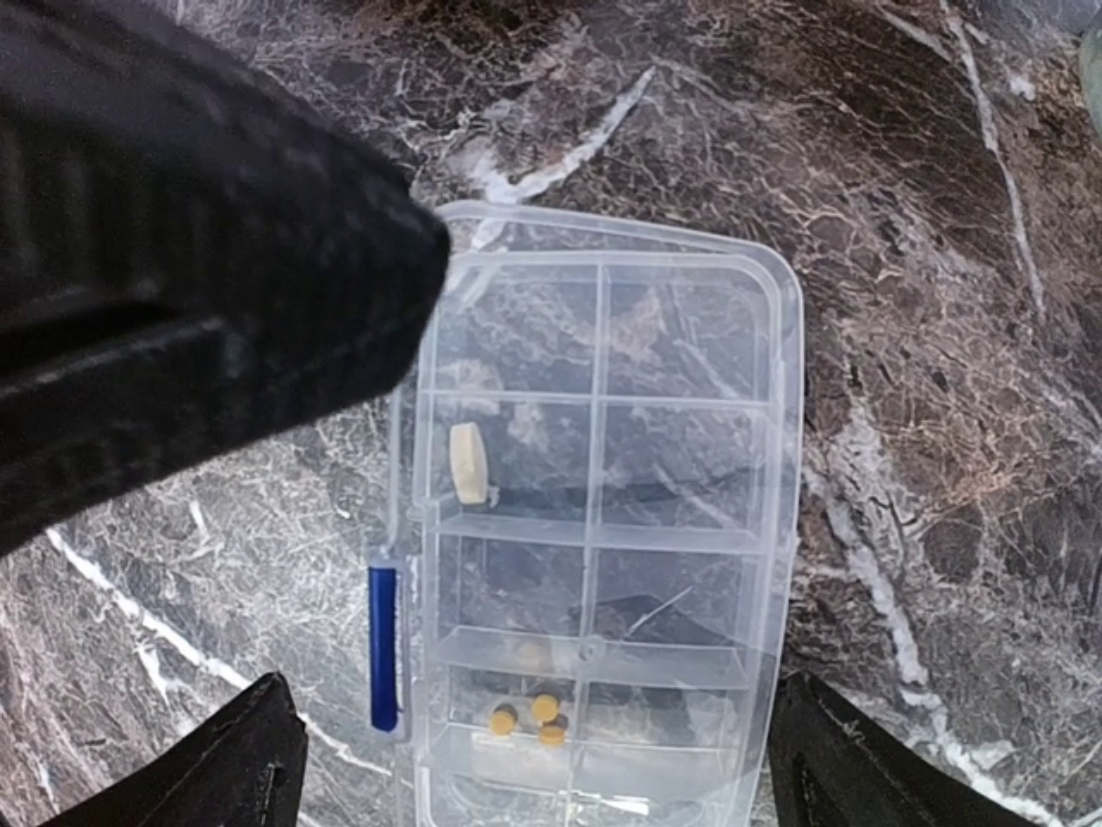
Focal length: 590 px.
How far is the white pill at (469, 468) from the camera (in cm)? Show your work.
Real size: about 1.8 cm
Edges: (457, 424), (479, 505)
Size in pixels = sqrt((479 - 457)^2 + (505 - 424)^2) = 84 px
Distance from the camera = focal length * real size / size in pixels = 590 * 1.8 / 84 = 12.6 cm
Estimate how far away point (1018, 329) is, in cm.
10.0
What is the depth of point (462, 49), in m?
0.125
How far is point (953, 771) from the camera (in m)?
0.100
